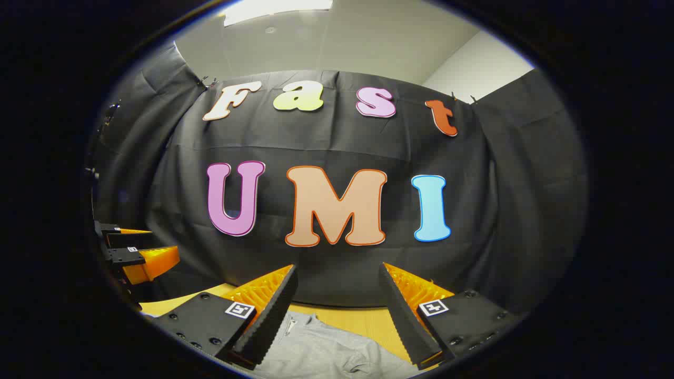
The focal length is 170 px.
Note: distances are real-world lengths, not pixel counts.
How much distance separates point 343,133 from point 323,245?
1.672 feet

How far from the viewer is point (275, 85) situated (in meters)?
0.644

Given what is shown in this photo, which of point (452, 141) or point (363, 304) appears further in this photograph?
point (452, 141)

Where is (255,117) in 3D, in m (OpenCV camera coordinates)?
(-0.358, -0.376, 0.605)

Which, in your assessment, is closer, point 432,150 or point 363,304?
point 363,304

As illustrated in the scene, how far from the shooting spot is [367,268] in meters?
0.564

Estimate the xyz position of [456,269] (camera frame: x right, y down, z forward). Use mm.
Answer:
(524, 379, 532)

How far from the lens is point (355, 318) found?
468 millimetres

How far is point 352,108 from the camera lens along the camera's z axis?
2.323 ft

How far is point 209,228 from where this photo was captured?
545 millimetres

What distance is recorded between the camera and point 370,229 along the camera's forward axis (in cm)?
59.7

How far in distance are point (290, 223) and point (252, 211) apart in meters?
0.156

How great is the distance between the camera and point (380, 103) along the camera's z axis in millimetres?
730

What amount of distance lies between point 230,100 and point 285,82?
299 mm

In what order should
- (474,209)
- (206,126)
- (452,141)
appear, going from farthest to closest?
(452,141) > (474,209) > (206,126)

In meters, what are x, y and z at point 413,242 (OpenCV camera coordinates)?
(0.294, 0.217, 0.585)

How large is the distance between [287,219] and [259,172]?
9.12 inches

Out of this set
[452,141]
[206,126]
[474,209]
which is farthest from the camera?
[452,141]

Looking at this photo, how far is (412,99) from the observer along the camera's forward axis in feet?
2.503

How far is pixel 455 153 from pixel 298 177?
77.9 centimetres

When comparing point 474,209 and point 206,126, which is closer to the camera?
point 206,126

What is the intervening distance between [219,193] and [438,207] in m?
0.904

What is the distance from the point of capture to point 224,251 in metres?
0.555
